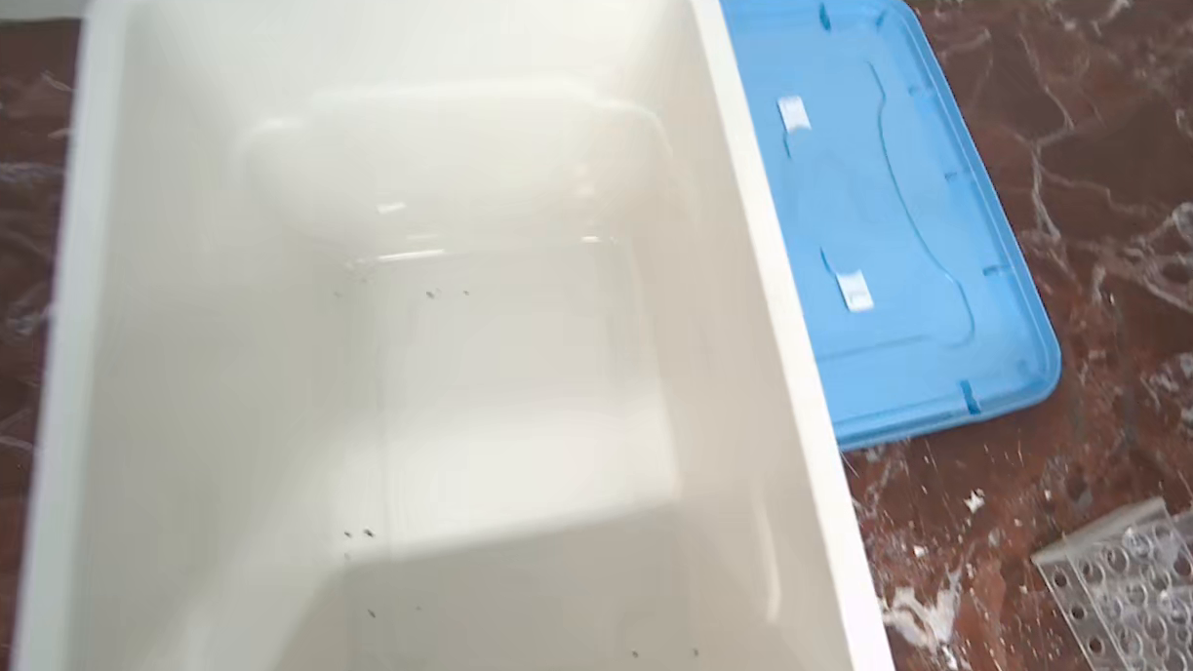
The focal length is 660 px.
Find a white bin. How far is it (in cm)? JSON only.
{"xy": [437, 455], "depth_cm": 37.0}
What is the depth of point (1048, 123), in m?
0.530
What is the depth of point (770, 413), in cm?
24.7
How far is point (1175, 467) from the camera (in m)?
0.443
